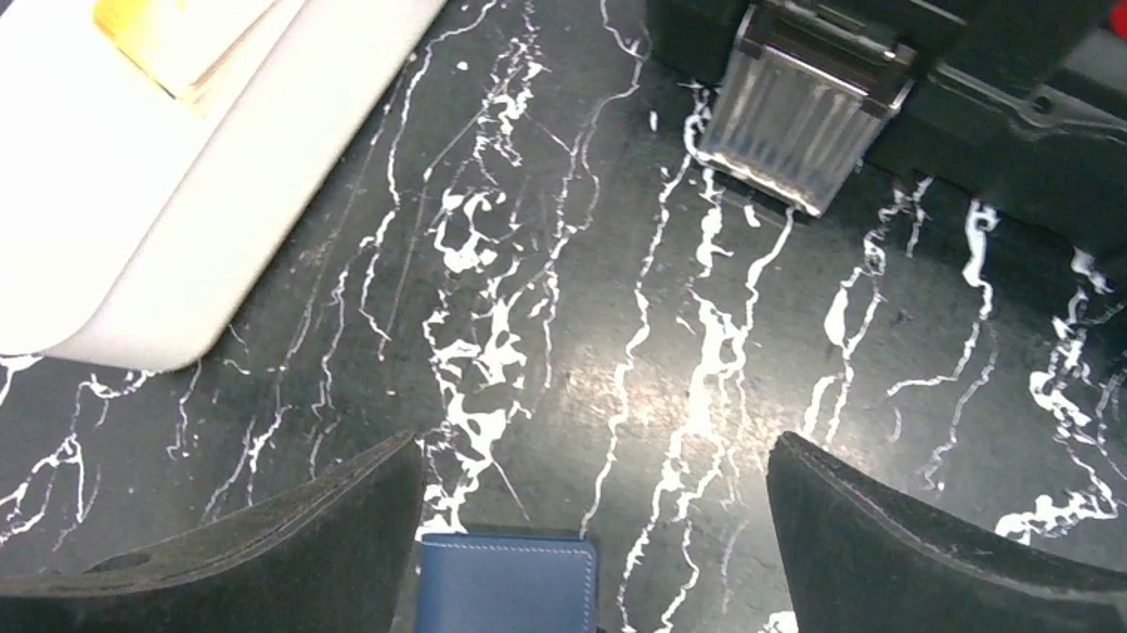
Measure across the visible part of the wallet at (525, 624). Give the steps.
Actual span ≈ 7.7 cm
Endpoints: (415, 624), (595, 624)
Span in the image = 595 − 415 = 180 px
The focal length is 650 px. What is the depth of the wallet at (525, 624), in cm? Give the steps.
Depth = focal length × actual span ÷ span in the image = 650 × 7.7 ÷ 180 = 27.8 cm
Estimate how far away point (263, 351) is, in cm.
30.8
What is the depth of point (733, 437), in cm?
29.8
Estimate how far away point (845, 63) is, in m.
0.23
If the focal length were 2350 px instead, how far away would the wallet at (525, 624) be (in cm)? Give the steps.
Depth = focal length × actual span ÷ span in the image = 2350 × 7.7 ÷ 180 = 100.5 cm
